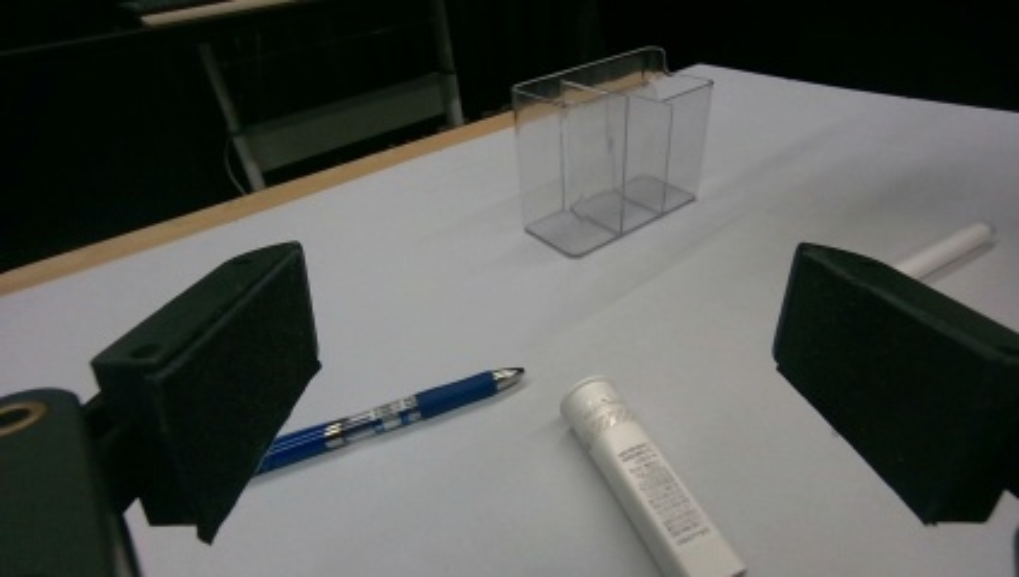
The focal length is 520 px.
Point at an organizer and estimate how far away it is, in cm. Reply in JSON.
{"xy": [609, 116], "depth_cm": 29.4}
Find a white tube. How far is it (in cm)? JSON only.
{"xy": [690, 551], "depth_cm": 16.8}
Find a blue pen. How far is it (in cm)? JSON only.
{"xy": [330, 436], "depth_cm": 23.8}
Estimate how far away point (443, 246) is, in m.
0.379
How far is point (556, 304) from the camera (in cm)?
31.2
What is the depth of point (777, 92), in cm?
57.8
